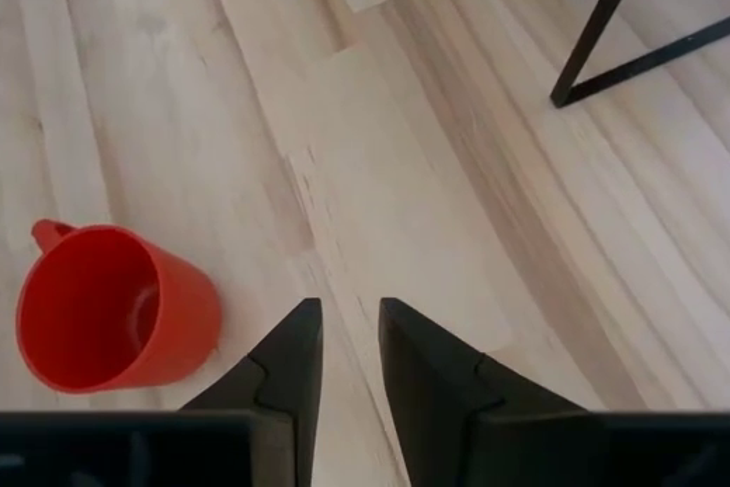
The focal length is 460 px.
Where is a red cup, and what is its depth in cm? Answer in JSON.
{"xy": [114, 308], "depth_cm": 30.1}
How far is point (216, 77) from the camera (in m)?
0.37
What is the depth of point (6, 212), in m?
0.37
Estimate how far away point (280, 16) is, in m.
0.37
